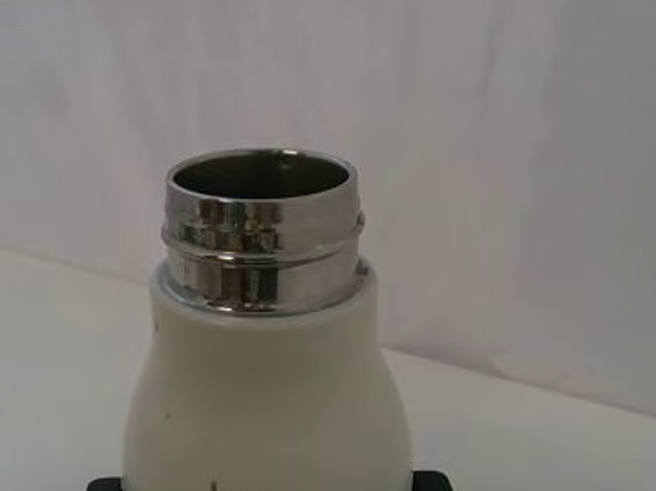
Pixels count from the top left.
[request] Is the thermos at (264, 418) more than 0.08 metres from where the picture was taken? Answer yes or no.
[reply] yes
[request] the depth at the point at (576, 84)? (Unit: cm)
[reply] 40.8 centimetres
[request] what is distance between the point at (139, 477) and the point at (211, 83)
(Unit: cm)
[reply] 39.9 centimetres
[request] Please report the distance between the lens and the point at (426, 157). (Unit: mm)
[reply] 458 millimetres
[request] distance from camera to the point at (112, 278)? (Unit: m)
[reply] 0.622 metres
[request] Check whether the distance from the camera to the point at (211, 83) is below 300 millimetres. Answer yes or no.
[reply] no
